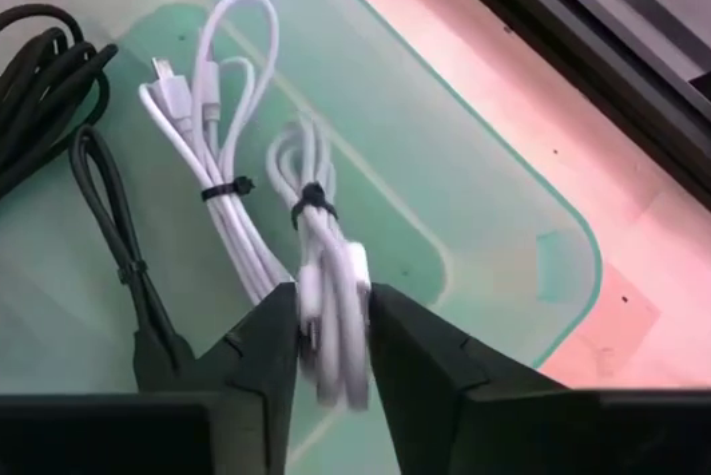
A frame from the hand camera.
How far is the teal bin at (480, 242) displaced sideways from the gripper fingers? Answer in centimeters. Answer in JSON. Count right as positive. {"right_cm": 6.6}
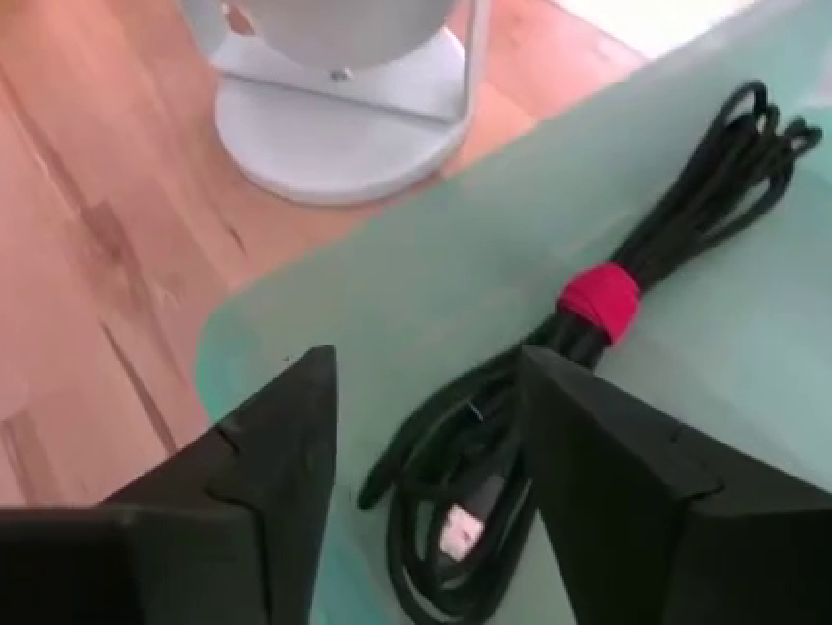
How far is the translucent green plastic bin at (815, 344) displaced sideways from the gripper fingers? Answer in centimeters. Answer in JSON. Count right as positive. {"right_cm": 12.2}
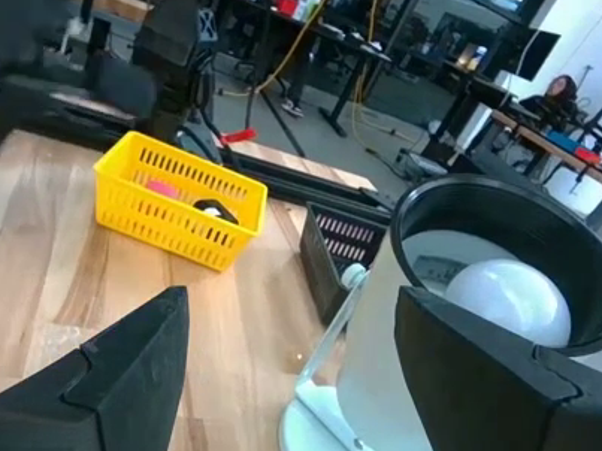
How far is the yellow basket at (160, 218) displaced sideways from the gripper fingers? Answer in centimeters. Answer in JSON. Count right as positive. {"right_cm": -9.4}
